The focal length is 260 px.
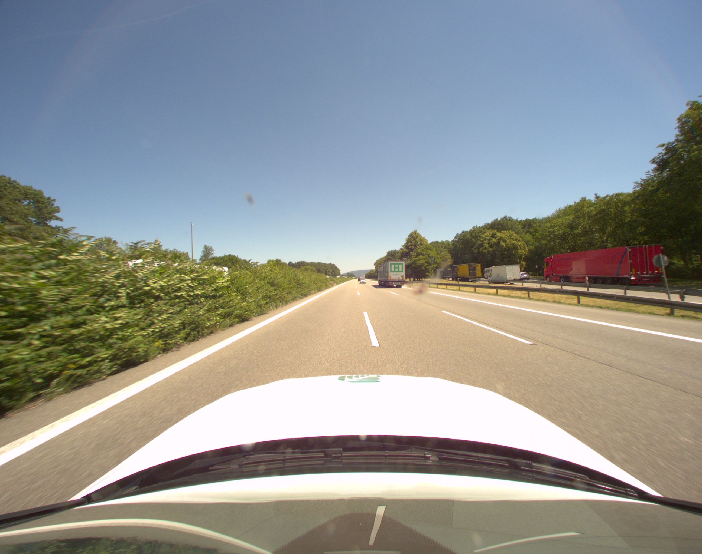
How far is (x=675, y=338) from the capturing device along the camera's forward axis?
6.20 metres

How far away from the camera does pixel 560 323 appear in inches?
324

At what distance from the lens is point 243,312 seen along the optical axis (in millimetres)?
9344

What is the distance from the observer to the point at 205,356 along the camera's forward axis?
5334 mm

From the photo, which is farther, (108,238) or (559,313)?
(559,313)

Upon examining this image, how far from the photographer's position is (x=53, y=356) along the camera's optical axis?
3647 mm

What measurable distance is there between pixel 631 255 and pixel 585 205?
22.8 meters

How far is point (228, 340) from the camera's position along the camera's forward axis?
21.8ft

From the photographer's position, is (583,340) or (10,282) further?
(583,340)

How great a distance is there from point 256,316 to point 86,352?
6.93 metres

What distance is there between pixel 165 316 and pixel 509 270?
4306 centimetres

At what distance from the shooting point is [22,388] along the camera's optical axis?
3.23 metres

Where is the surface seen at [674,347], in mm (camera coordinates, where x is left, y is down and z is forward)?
(-6575, 1471, 5418)

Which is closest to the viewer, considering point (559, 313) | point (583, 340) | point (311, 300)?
point (583, 340)

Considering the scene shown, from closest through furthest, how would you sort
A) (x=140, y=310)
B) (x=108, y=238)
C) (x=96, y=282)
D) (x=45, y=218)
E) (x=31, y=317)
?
(x=31, y=317), (x=96, y=282), (x=140, y=310), (x=108, y=238), (x=45, y=218)

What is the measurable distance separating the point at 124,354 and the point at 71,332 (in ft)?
3.39

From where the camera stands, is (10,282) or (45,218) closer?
(10,282)

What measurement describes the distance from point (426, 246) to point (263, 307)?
239 feet

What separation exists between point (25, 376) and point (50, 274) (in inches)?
57.2

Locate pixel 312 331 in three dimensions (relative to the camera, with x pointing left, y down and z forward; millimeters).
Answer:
(1267, 1591, 7587)

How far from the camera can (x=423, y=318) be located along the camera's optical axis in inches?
380

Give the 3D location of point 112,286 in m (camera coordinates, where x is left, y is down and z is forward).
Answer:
(4.66, 0.21, 5.03)

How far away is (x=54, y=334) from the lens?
3.66 m
